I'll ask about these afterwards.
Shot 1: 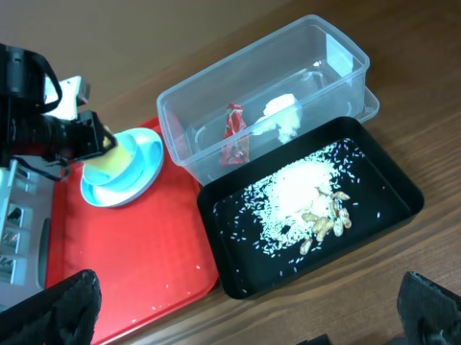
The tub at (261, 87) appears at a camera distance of 0.590 m.
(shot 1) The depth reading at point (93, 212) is 0.599 m.
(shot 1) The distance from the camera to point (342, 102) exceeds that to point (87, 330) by 0.367 m.
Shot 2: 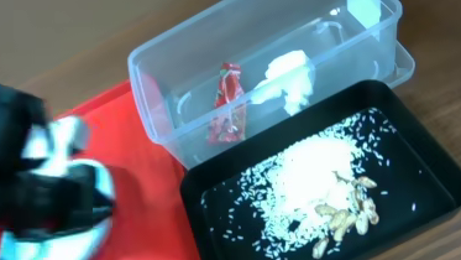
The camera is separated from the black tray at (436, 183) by 0.400 m.
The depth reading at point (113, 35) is 0.803 m.
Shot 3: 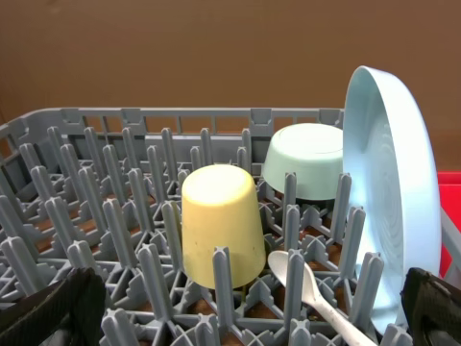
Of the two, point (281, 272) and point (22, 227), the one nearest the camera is point (281, 272).
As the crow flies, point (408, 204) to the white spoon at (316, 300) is 0.128 m.
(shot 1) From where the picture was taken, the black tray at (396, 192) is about 0.401 m away.
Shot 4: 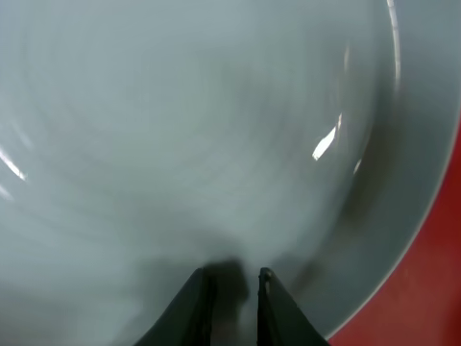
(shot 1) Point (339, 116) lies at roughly 0.480 m from the camera.
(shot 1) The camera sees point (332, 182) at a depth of 0.444 m.
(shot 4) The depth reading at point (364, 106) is 0.102 m.
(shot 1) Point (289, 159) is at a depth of 0.486 m.
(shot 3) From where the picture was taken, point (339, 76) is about 0.547 m away.
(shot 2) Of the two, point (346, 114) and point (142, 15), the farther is point (142, 15).
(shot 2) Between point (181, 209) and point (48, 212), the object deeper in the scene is point (181, 209).
